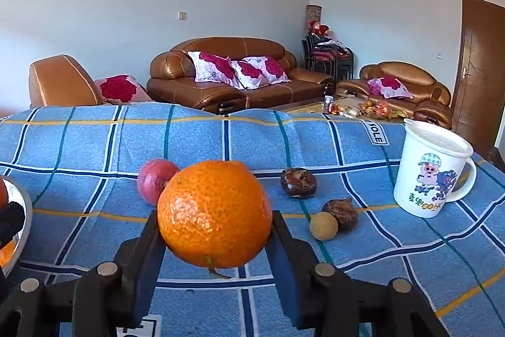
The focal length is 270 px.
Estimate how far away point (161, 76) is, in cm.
247.8
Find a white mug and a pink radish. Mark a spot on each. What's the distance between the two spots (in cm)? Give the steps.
White mug: at (435, 155), depth ~ 21.6 cm
Pink radish: at (158, 171), depth ~ 26.2 cm
Offset across the image ~ 29.2 cm
Depth offset = 26.2 - 21.6 = 4.6 cm
Total distance = sqrt(offset across the image**2 + depth offset**2) = sqrt(29.2**2 + 4.6**2) = 29.6 cm
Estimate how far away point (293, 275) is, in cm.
7.3
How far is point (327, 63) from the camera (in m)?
3.453
